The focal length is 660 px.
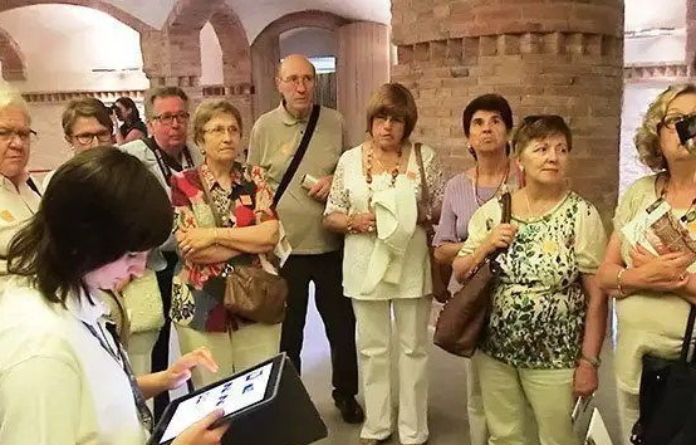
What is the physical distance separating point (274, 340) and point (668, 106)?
1804mm

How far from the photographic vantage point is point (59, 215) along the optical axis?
1.35 metres

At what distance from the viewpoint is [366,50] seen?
39.2ft

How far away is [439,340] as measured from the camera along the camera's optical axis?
250cm

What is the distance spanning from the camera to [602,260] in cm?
234

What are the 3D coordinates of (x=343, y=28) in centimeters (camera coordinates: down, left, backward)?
(-357, 8, -1205)

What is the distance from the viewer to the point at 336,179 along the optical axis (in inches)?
124

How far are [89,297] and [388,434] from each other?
7.35 feet

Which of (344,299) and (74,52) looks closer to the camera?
(344,299)

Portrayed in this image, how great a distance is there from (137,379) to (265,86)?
36.9ft

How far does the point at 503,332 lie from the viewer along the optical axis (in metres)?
2.40

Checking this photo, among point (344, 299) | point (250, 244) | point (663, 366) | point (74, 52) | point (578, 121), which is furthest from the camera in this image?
point (74, 52)

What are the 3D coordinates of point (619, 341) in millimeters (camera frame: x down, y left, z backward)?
(406, -931, -2236)

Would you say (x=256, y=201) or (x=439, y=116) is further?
(x=439, y=116)

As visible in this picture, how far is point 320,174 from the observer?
3481 millimetres

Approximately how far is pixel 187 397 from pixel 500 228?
4.12 ft

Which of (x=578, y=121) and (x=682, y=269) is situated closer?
(x=682, y=269)

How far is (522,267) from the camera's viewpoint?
236cm

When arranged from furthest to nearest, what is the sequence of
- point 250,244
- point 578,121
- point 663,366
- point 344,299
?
1. point 578,121
2. point 344,299
3. point 250,244
4. point 663,366

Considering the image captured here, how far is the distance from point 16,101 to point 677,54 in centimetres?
764

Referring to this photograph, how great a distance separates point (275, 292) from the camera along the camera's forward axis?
9.02ft

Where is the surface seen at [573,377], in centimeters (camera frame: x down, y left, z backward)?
(56, -81, -237)

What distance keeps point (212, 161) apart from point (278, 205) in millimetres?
677
